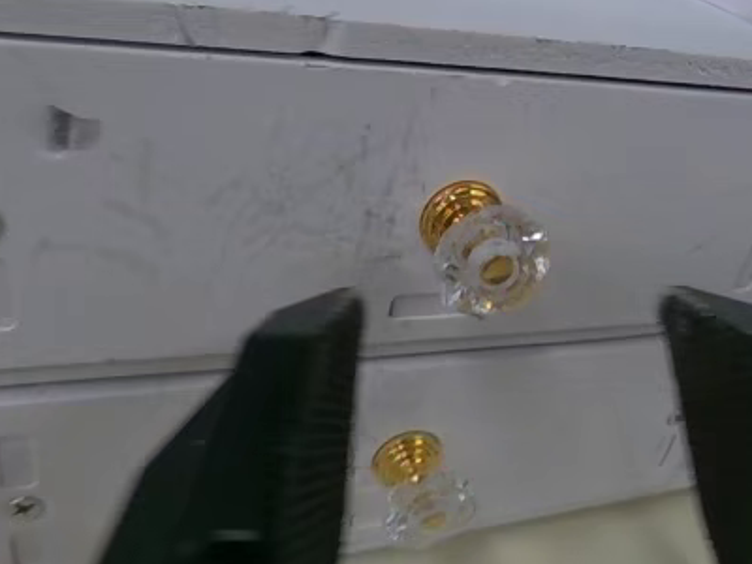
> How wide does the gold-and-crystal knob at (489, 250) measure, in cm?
1.8 cm.
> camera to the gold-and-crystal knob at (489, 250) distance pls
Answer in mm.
115 mm.
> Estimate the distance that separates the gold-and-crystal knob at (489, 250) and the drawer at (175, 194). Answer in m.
0.047 m.
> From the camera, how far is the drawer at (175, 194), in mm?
107 mm.
